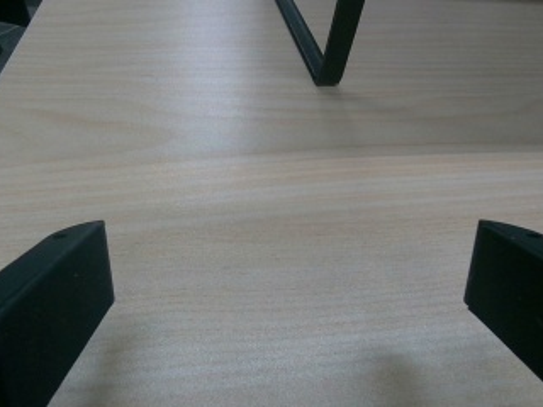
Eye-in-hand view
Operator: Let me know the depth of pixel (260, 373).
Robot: 12.7 centimetres, roughly.
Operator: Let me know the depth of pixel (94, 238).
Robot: 7.9 centimetres, roughly.
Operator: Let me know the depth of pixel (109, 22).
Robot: 27.2 centimetres, roughly.
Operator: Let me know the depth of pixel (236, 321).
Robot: 13.8 centimetres, roughly.
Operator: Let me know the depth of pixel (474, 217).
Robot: 19.0 centimetres, roughly.
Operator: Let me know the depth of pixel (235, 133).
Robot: 20.9 centimetres, roughly.
